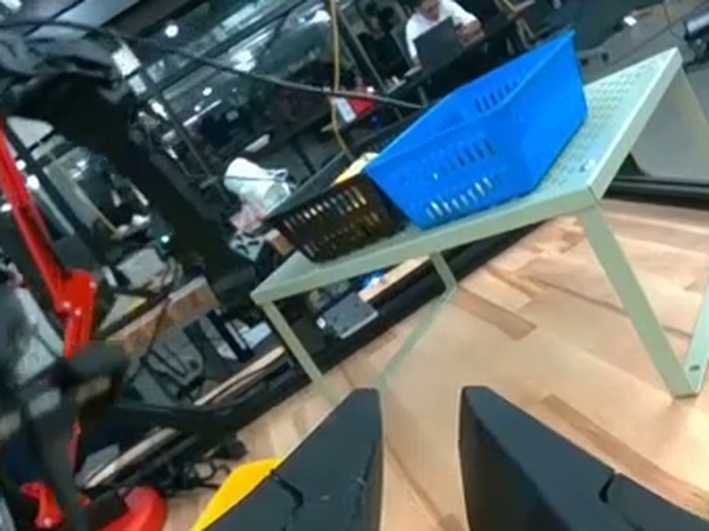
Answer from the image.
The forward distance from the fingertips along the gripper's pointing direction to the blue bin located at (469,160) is 31.9 cm.
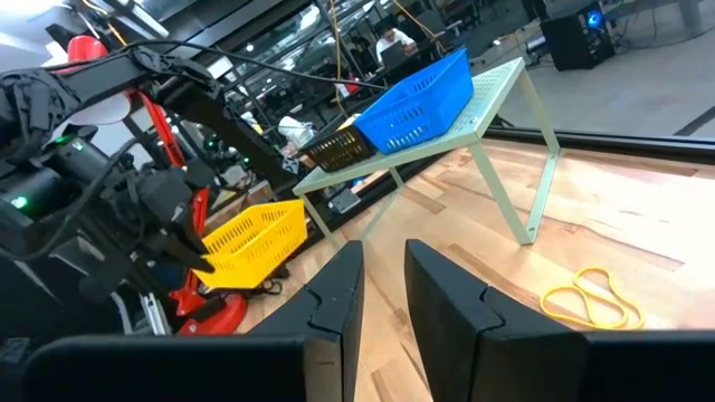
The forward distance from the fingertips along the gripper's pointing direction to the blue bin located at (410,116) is 31.8 cm.
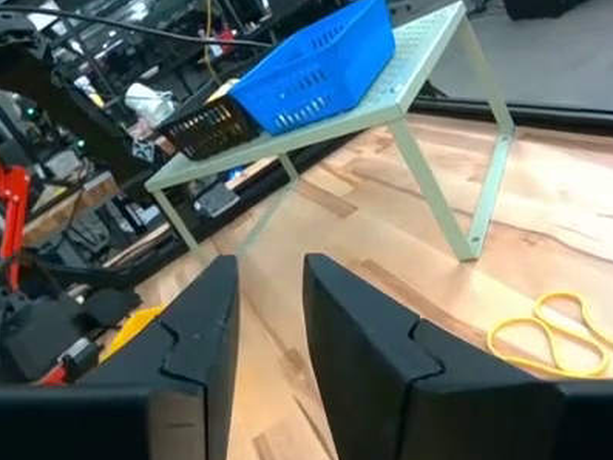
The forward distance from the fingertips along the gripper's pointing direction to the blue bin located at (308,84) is 31.8 cm.
